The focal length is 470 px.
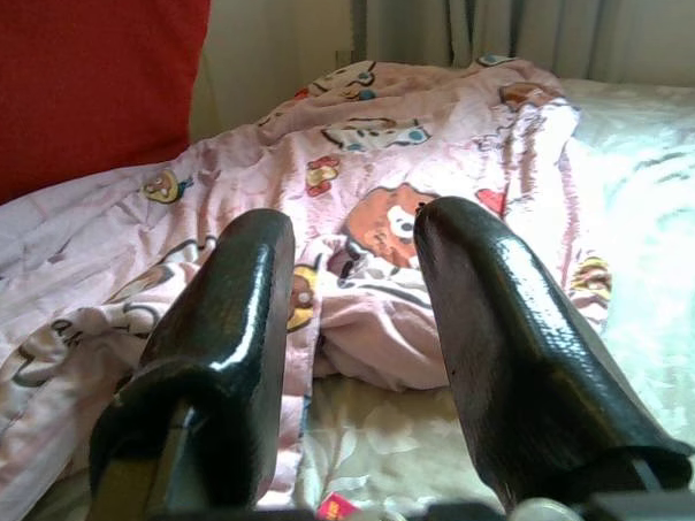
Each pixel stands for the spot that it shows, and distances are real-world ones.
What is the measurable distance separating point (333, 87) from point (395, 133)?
342 millimetres

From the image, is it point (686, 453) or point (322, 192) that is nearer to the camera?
point (686, 453)

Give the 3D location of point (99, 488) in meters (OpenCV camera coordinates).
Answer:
(-0.034, 0.031, 0.063)

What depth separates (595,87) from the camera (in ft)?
3.848

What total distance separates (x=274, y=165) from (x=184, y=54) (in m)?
0.222

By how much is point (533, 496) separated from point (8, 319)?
0.567m

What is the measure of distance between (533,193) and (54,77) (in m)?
0.667

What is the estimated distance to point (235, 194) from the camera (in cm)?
71.3

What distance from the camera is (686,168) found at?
0.796 meters

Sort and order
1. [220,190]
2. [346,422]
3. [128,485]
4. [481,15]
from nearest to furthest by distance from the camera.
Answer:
[128,485] → [346,422] → [220,190] → [481,15]

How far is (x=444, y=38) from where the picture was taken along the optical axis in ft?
4.451

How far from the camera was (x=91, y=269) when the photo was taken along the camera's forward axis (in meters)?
0.561

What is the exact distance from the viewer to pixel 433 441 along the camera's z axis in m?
0.391

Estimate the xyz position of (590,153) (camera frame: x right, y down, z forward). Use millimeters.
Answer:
(452, -199, 853)

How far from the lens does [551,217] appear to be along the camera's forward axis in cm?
62.6

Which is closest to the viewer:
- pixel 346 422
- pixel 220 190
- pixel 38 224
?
pixel 346 422

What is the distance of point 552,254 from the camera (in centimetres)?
56.6

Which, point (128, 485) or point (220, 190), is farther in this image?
point (220, 190)

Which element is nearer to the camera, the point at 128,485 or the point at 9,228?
the point at 128,485

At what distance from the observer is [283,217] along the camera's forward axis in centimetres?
9.4

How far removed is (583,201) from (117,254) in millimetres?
636

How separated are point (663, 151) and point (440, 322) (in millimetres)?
976

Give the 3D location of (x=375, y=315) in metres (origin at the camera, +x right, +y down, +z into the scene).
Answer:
(0.024, 0.048, 0.406)
